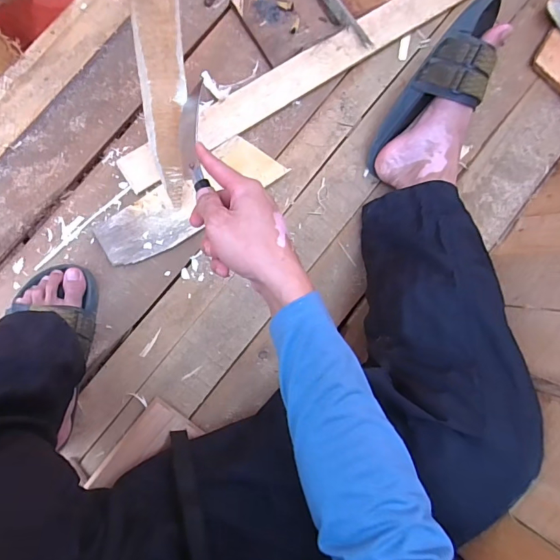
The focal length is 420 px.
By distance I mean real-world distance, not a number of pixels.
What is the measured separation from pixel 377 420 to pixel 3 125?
609 mm

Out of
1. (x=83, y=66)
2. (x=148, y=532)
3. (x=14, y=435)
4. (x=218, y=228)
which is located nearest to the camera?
(x=14, y=435)

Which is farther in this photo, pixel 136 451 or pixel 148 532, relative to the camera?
pixel 136 451

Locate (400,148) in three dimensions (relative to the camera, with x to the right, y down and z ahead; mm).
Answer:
(173, -193, 637)

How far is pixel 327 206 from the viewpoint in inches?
26.18

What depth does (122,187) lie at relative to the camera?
0.589 m

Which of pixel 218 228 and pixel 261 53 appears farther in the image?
pixel 261 53

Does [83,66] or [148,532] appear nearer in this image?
[148,532]

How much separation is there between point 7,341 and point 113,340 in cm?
23.2

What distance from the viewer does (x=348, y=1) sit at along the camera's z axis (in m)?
0.659

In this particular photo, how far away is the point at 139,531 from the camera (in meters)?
0.386

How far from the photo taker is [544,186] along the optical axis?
29.68 inches

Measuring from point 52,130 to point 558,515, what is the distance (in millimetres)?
712

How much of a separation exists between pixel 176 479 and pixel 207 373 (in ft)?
0.580

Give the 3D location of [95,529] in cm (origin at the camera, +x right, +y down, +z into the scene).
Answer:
(-17.5, 23.6, 37.8)

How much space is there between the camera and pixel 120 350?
0.591 meters

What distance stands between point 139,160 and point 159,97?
0.542ft

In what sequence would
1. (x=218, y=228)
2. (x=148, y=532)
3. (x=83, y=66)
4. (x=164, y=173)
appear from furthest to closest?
(x=83, y=66) → (x=164, y=173) → (x=148, y=532) → (x=218, y=228)

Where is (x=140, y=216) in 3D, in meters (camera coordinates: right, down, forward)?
(-0.201, -0.090, 0.581)

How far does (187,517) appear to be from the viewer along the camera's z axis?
42.6cm

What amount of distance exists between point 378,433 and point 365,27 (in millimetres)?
603

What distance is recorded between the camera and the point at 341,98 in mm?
678

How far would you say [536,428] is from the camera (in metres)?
0.402
